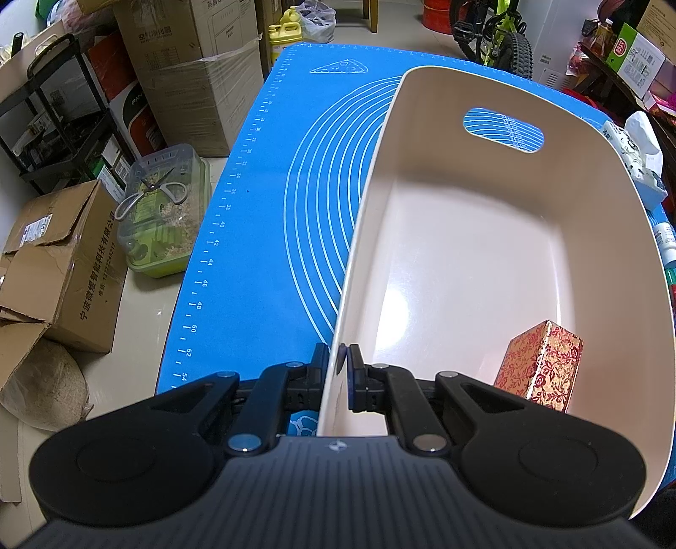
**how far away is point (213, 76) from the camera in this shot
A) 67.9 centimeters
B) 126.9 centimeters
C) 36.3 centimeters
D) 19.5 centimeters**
A) 67.9 centimeters

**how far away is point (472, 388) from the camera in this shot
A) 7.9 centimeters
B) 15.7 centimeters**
A) 7.9 centimeters

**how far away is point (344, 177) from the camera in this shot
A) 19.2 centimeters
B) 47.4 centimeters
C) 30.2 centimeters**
C) 30.2 centimeters

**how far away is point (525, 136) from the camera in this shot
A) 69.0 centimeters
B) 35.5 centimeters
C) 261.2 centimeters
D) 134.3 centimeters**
B) 35.5 centimeters

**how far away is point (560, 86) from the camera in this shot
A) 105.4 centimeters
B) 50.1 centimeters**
A) 105.4 centimeters

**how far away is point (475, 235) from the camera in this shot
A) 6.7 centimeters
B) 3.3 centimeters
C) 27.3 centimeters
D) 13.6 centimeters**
C) 27.3 centimeters

